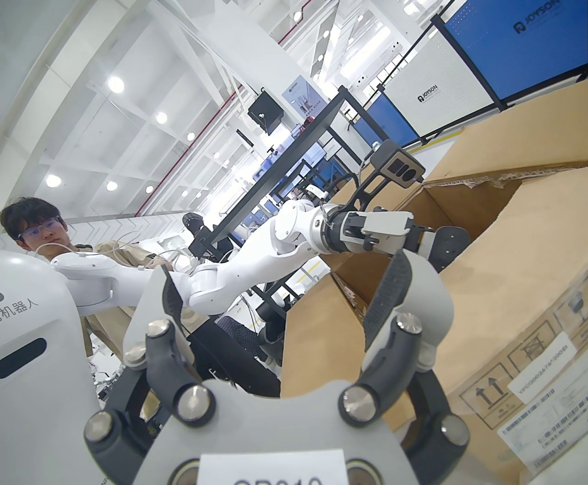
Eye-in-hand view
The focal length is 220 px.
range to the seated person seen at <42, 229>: 859 millimetres
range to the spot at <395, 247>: 268 millimetres
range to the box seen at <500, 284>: 161 millimetres
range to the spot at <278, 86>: 3668 millimetres
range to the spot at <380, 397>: 61 millimetres
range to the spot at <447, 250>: 248 millimetres
